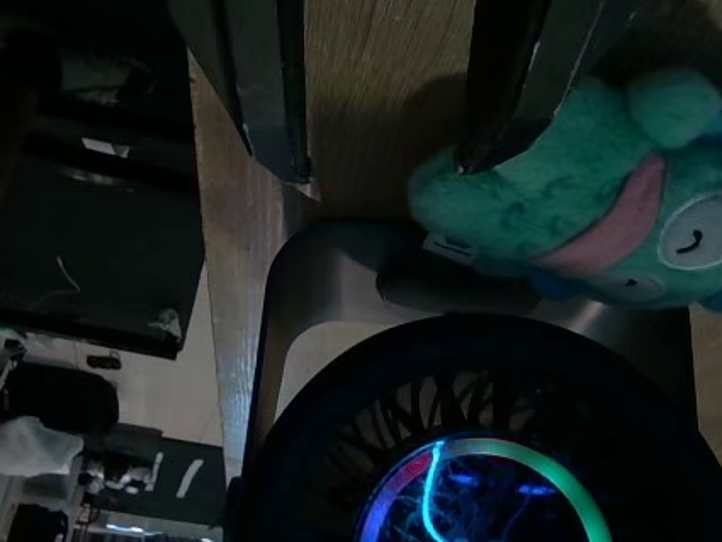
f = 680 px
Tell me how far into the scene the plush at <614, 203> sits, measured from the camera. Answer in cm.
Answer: 18.4 centimetres
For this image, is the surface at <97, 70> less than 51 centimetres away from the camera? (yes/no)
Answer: no
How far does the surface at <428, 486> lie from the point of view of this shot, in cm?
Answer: 18.1 centimetres
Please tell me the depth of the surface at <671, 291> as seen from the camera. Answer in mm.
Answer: 202 millimetres
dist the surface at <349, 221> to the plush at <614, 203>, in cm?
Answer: 8.9 centimetres
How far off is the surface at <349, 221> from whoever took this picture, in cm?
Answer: 23.6 centimetres
